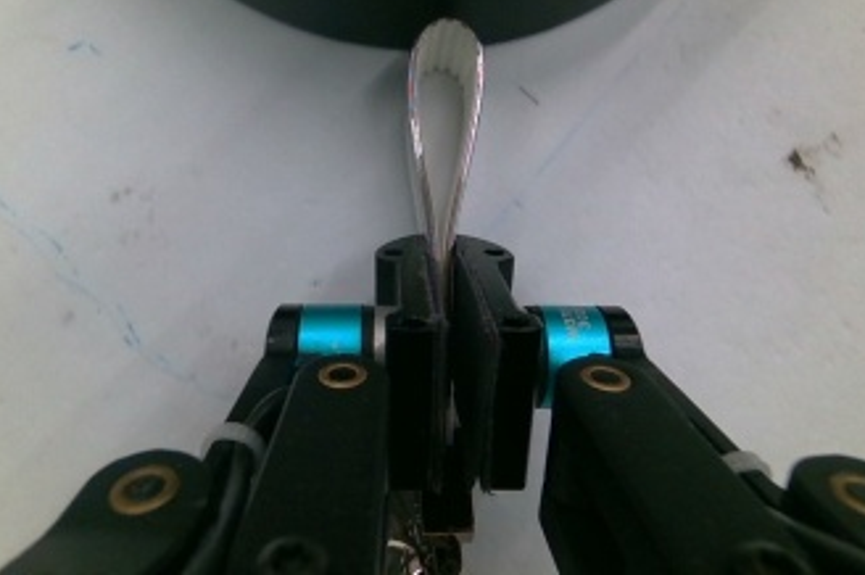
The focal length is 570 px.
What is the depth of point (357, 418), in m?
0.063
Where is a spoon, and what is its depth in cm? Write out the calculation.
Pixel: (444, 114)
Edge pixels: (408, 155), (471, 161)
Apparent span = sqrt((471 - 408)**2 + (161 - 155)**2) = 63 px
True span ~ 1.2 cm
Distance = focal length * true span / apparent span = 570 * 1.2 / 63 = 10.9 cm
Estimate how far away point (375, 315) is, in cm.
7.9
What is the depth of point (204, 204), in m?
0.117
